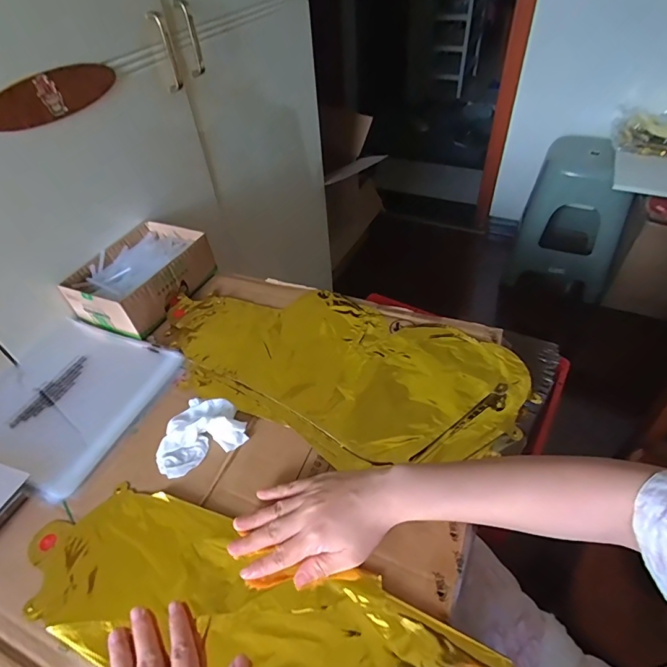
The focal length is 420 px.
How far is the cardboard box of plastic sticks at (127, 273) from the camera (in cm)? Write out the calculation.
Edge pixels: (85, 321), (203, 232)
True size ≈ 22.4 cm
Size in pixels = √((203 - 85)² + (321 - 232)²) = 148 px
Distance = focal length × true size / size in pixels = 420 × 22.4 / 148 = 63.6 cm
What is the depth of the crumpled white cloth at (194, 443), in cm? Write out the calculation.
Edge pixels: (157, 468), (245, 422)
True size ≈ 10.8 cm
Size in pixels = √((245 - 157)² + (468 - 422)²) = 99 px
Distance = focal length × true size / size in pixels = 420 × 10.8 / 99 = 45.8 cm
